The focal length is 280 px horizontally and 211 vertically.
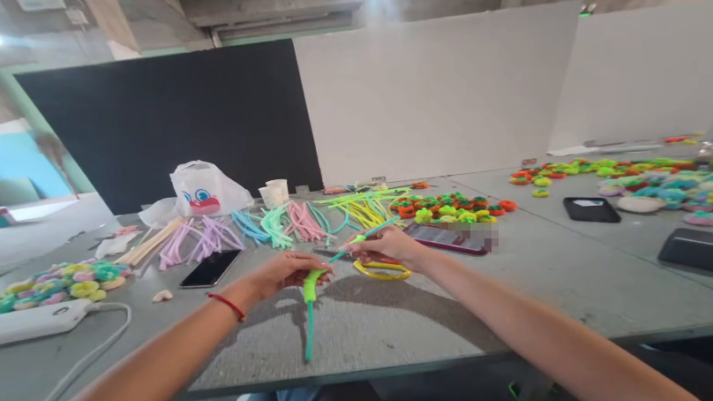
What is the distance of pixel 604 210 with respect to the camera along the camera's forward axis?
65.3 cm

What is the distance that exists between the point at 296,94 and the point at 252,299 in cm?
81.9

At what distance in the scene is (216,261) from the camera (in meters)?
0.554

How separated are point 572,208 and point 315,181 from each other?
757 mm

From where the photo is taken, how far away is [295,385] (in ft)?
0.923

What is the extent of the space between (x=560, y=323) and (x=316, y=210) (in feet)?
2.019

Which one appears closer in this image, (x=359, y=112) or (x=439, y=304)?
(x=439, y=304)

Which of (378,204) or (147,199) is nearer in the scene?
(378,204)

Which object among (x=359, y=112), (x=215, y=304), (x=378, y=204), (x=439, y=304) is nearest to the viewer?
(x=215, y=304)

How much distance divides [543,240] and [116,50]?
309.3 centimetres

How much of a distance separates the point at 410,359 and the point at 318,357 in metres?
0.102

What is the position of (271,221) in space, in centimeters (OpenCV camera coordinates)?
(-21.9, 7.1, 68.2)

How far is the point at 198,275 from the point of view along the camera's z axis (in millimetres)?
499

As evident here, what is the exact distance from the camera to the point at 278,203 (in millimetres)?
879

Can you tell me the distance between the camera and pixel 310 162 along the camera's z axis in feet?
3.281

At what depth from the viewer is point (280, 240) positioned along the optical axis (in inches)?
23.48

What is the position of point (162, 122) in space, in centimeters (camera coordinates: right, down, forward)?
(-60.8, -32.0, 83.3)

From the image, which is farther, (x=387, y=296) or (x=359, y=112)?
(x=359, y=112)

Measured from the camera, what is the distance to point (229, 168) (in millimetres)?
945

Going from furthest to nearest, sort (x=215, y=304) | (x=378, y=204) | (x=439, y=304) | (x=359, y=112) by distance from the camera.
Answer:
(x=359, y=112) → (x=378, y=204) → (x=439, y=304) → (x=215, y=304)

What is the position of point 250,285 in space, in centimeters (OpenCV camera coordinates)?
(-14.1, 14.8, 34.3)

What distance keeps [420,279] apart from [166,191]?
0.973 m

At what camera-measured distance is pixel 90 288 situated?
0.438m
